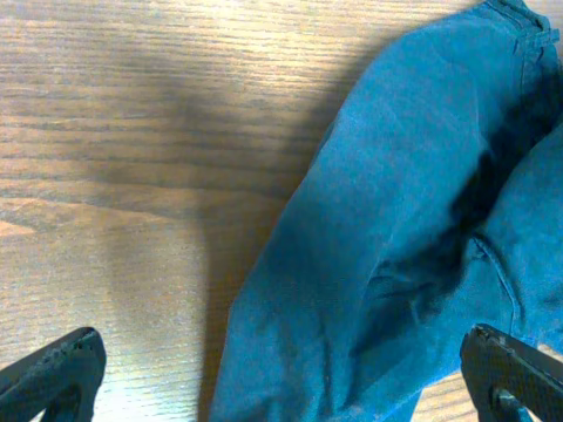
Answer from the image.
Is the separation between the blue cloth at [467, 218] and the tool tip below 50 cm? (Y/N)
Y.
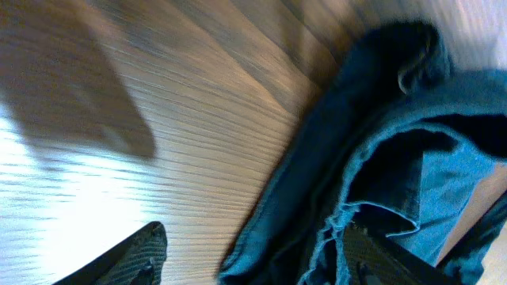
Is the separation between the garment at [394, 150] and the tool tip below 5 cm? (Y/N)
N.
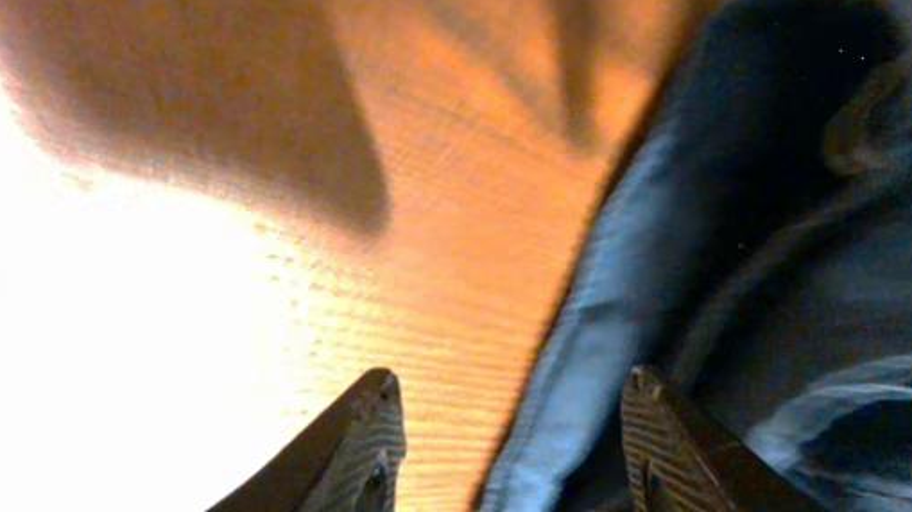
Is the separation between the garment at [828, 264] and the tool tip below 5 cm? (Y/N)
N.
